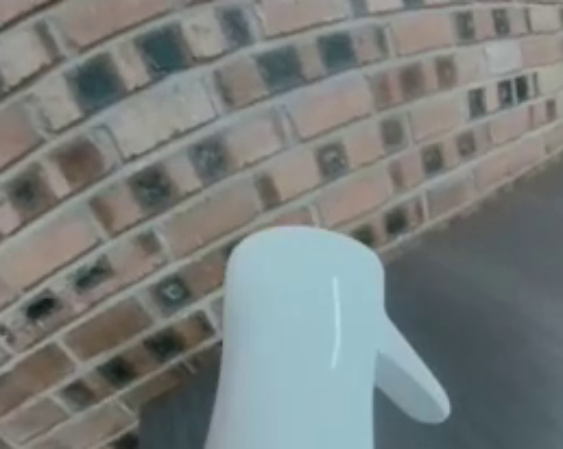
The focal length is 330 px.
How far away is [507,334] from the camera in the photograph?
9.35 inches

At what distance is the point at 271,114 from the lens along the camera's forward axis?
1.276ft

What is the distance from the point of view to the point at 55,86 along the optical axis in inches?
11.54

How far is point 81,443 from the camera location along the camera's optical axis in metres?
0.377

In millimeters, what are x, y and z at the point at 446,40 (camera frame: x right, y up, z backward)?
(240, 284, -455)

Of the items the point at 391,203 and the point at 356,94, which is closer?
the point at 356,94

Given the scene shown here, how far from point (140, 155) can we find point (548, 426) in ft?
1.413

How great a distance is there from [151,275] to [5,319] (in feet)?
0.625

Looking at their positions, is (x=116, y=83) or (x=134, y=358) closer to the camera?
(x=116, y=83)

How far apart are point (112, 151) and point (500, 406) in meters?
0.418

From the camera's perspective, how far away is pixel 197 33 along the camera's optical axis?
33.6 centimetres

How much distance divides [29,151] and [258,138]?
0.247 metres

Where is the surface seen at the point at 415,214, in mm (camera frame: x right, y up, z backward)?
(213, 21, -512)

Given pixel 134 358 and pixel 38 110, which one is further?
pixel 134 358

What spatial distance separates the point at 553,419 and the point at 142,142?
17.13 inches

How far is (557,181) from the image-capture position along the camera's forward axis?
17.34 inches

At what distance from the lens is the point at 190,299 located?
1.321 ft

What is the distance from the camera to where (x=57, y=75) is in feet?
0.958

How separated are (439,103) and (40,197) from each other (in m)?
0.538

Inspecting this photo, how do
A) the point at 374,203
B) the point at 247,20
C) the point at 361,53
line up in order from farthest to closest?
the point at 374,203 > the point at 361,53 > the point at 247,20

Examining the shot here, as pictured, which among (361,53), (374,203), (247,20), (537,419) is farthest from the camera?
(374,203)

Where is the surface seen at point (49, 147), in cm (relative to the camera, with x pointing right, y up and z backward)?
(-23.5, 9.0, -30.4)

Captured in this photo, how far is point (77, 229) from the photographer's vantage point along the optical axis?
0.332 metres
